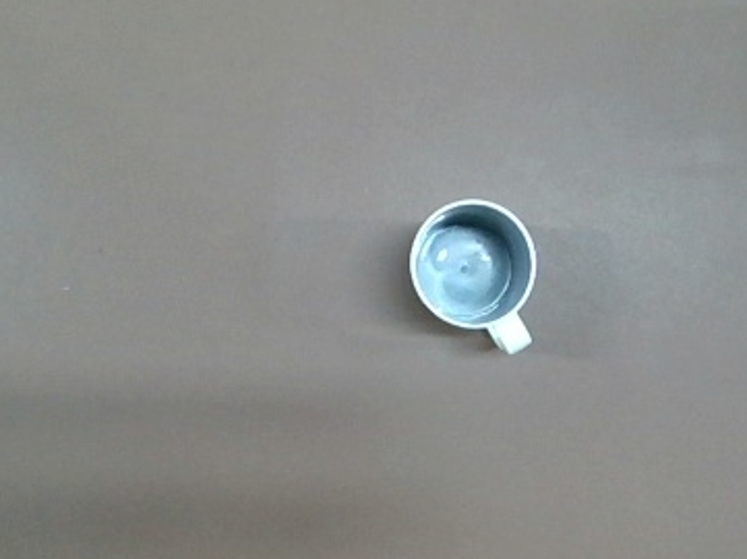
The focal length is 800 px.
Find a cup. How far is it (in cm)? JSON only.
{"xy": [474, 253], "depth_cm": 59.4}
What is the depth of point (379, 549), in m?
0.638
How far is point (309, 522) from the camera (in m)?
0.634
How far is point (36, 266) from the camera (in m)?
0.606
